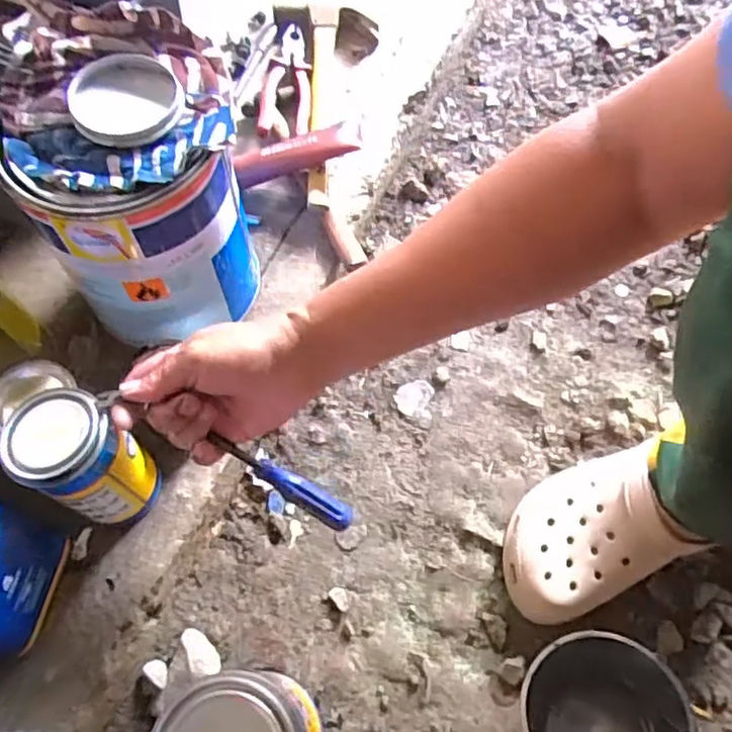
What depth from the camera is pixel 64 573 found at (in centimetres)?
53.2

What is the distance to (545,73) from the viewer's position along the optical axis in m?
0.884

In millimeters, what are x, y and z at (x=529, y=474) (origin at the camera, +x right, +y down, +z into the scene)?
(159, 106, 630)

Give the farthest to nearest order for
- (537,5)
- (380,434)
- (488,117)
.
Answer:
(537,5) > (488,117) > (380,434)

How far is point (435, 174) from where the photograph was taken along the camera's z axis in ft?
2.566

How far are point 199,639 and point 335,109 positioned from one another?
572mm

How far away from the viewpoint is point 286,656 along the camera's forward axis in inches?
22.45

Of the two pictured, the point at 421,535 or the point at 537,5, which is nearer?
the point at 421,535

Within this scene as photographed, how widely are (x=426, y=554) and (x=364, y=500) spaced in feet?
0.251

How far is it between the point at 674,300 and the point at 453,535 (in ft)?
1.216

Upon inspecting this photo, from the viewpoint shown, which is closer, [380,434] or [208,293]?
[208,293]

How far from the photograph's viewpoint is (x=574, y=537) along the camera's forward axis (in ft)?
1.848

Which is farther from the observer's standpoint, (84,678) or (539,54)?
(539,54)

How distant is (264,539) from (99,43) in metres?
0.437

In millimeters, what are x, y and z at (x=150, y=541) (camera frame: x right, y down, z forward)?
(-183, 148, 546)

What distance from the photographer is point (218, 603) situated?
583 mm

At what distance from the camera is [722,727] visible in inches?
21.70

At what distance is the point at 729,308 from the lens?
231 mm

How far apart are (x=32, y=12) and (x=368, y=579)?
27.18 inches

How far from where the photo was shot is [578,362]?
0.691 meters

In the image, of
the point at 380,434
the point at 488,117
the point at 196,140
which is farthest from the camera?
the point at 488,117

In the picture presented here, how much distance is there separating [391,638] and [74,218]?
0.431m

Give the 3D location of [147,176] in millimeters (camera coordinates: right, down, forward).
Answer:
(-150, -130, 443)
